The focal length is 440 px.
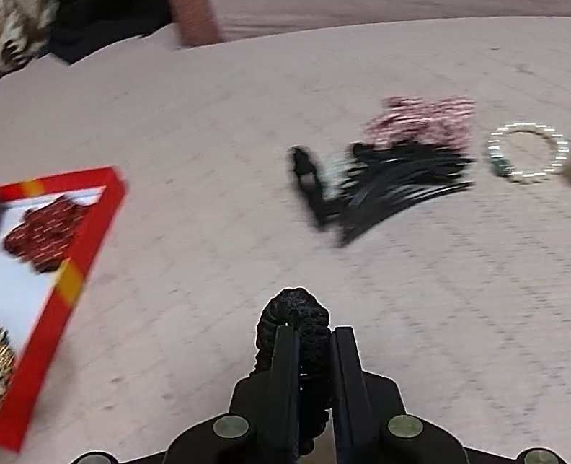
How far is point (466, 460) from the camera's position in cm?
6.4

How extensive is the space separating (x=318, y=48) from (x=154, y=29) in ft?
1.198

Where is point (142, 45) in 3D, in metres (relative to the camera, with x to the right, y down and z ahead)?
(-0.248, -0.315, 0.682)

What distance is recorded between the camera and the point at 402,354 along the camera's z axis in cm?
23.5

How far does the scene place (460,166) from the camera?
0.291 m

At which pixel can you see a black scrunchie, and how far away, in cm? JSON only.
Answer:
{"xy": [298, 314], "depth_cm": 12.7}

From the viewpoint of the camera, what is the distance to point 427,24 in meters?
0.497

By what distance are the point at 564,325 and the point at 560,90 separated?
0.251 m

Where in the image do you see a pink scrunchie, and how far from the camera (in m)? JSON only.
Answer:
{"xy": [420, 116], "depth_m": 0.312}

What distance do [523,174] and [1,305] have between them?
44.4 centimetres

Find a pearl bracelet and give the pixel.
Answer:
[528, 152]

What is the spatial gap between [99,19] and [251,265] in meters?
0.672

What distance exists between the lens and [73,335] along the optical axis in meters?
0.301

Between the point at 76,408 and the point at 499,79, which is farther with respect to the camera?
the point at 499,79

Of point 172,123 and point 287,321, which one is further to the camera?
point 172,123

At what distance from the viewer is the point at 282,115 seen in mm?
425

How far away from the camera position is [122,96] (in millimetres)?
572

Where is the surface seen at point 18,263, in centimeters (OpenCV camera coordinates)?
(-25.4, 3.1, 36.5)

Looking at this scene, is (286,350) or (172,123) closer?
(286,350)

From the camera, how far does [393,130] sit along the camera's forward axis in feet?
0.989
